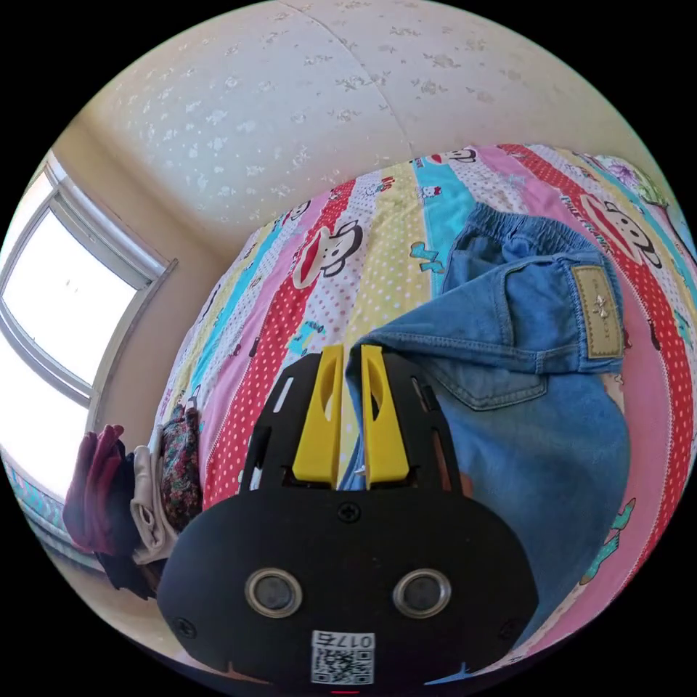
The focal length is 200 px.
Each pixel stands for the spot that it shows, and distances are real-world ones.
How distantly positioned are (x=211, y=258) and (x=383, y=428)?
4.332ft

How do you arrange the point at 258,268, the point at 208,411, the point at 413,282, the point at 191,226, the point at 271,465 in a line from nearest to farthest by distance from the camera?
the point at 271,465 → the point at 413,282 → the point at 208,411 → the point at 258,268 → the point at 191,226

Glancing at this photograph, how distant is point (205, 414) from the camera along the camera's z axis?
334 mm

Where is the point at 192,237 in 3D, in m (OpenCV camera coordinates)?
(-0.882, -0.670, 0.833)

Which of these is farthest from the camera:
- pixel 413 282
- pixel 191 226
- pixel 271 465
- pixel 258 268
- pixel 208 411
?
pixel 191 226

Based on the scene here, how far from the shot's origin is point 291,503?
46mm

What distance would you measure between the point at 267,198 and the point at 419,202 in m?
0.708

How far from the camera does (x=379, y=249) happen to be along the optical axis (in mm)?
301

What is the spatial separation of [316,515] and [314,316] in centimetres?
27.5

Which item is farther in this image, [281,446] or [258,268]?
[258,268]

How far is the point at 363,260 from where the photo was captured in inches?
12.05

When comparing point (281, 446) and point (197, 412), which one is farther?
point (197, 412)

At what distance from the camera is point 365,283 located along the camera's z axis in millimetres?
277

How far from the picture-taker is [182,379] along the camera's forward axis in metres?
0.490

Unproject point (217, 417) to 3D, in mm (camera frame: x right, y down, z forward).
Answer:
(-229, 106, 306)

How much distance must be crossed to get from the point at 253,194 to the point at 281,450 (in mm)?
1014

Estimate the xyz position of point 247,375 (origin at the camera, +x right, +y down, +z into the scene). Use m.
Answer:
(-0.170, 0.031, 0.319)

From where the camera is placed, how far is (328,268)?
1.118 feet

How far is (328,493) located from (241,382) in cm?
32.2

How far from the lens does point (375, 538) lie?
38 mm

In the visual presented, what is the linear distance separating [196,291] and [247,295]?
72.1 cm

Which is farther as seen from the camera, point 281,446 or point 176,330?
point 176,330

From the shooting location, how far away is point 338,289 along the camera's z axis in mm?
298
